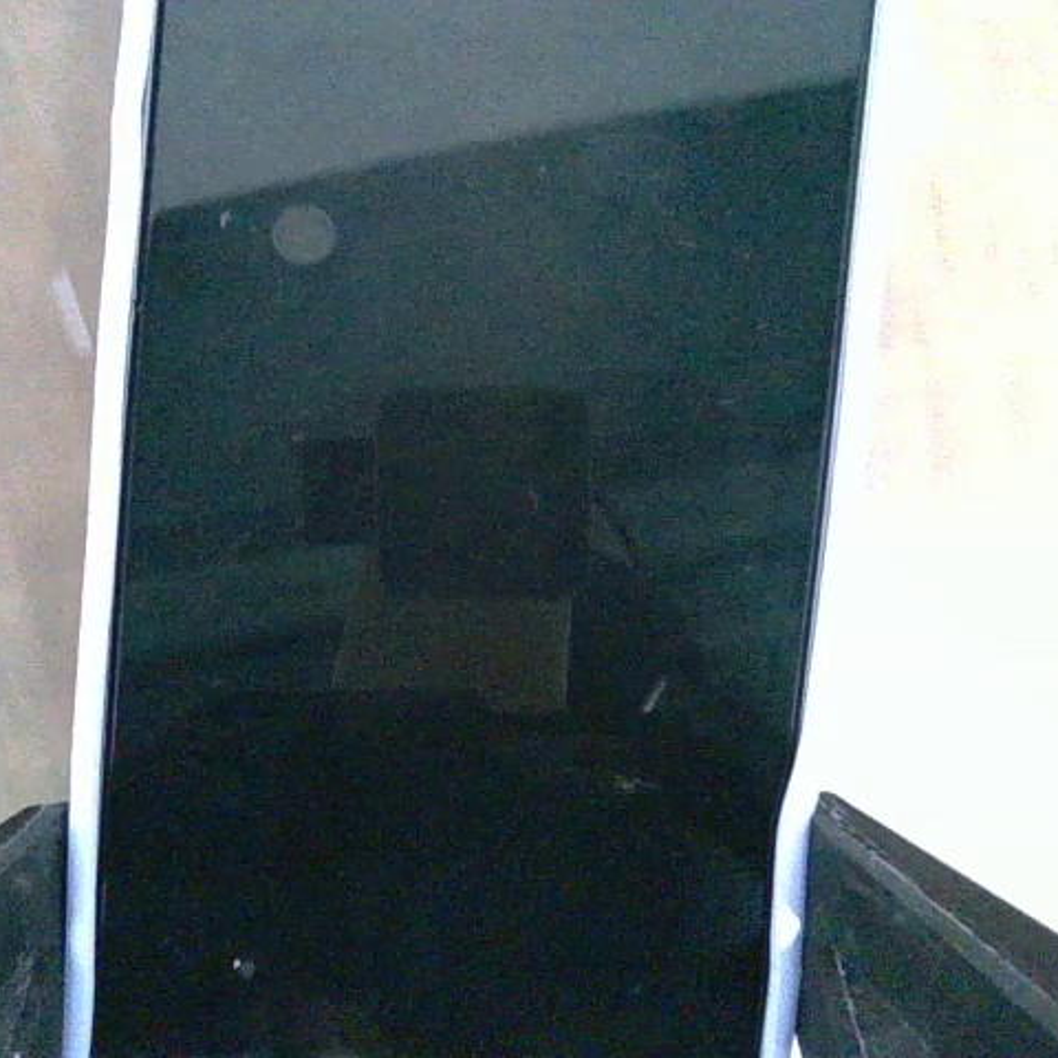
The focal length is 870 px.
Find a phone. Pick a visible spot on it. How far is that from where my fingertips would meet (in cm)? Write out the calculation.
Where the fingertips would meet: at (428, 851), depth ≈ 9.5 cm
Phone: at (466, 391), depth ≈ 8.9 cm
Forward = object depth - fingertip depth = 8.9 - 9.5 = -0.6 cm
Right of the fingertips ≈ 0.4 cm
Down from the fingertips ≈ -5.0 cm
Distance = √(forward² + right² + down²) = √((-0.6)² + 0.4² + (-5.0)²) = 5.1 cm
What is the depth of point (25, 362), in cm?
10.0
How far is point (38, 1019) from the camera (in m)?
0.08
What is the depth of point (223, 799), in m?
0.09
